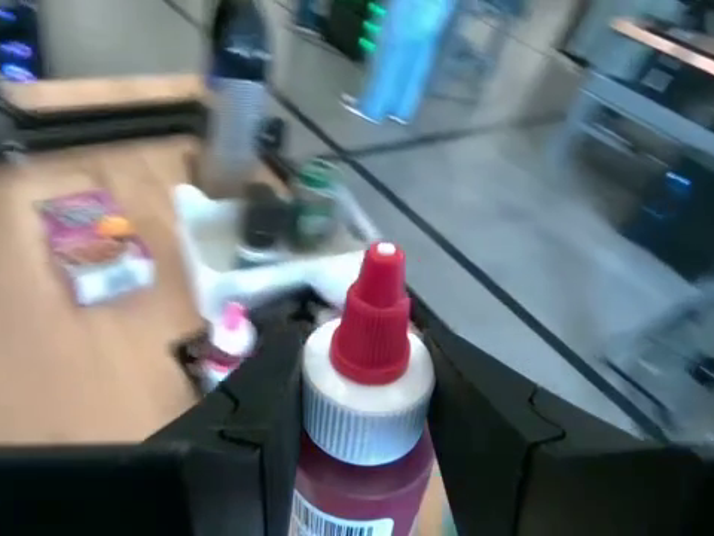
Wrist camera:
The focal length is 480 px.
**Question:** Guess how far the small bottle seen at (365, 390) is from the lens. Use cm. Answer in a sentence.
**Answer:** The z-distance from the camera to the small bottle seen at (365, 390) is 8.7 cm.

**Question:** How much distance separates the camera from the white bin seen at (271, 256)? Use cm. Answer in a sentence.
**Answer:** The range from the camera to the white bin seen at (271, 256) is 45.4 cm.

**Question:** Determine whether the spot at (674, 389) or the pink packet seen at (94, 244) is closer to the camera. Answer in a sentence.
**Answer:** Out of the spot at (674, 389) and the pink packet seen at (94, 244), closest to the camera is the pink packet seen at (94, 244).

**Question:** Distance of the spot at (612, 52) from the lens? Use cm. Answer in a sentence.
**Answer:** Relative to the camera, the spot at (612, 52) sits at a depth of 284.9 cm.

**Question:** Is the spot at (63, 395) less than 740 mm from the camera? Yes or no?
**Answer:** Yes

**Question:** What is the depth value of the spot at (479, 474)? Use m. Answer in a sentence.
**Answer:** The spot at (479, 474) appears at a camera distance of 0.075 m.

